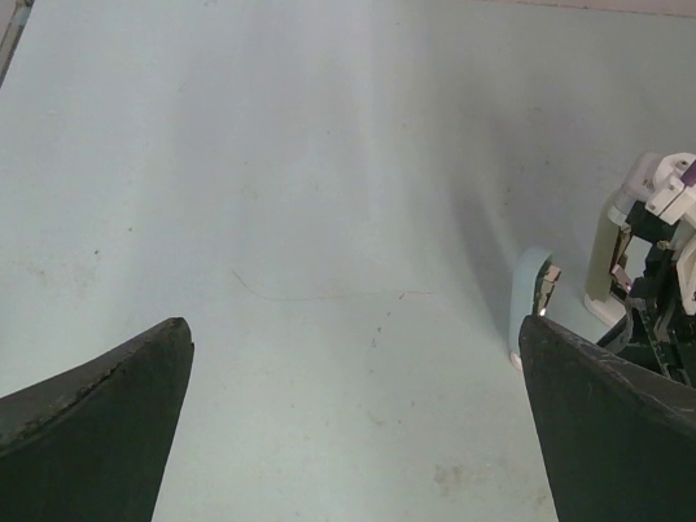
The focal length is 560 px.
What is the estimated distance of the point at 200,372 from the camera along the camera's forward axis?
1.352 ft

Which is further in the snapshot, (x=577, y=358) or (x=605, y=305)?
(x=605, y=305)

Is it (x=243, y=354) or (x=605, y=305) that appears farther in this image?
(x=605, y=305)

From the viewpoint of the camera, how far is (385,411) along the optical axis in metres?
0.409

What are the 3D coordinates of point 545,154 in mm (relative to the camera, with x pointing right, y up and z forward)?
(195, 105, 546)

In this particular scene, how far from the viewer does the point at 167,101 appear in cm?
53.7

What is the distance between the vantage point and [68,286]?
1.435 ft

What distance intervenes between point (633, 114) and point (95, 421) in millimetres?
629

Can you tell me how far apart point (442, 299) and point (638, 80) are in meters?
0.375

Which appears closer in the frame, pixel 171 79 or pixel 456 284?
pixel 456 284

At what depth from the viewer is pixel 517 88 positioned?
0.588 metres

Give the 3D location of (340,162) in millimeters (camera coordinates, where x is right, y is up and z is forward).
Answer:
(-7, 91, 518)

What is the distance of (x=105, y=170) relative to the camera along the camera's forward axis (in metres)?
0.493

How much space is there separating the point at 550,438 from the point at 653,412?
47mm

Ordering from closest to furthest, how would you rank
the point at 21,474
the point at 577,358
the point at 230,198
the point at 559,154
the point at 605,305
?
the point at 21,474
the point at 577,358
the point at 605,305
the point at 230,198
the point at 559,154

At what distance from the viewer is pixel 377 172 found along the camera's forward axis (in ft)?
1.688

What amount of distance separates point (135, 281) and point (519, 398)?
1.023 feet

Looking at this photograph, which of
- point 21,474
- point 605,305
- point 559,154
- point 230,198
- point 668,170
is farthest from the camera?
point 559,154

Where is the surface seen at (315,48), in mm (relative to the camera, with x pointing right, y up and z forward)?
(-34, 225, 590)

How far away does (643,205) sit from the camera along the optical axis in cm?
27.3

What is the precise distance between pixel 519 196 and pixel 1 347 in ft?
1.455

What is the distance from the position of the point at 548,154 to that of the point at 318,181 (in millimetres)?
232

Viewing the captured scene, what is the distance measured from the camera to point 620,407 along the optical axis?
0.090 m
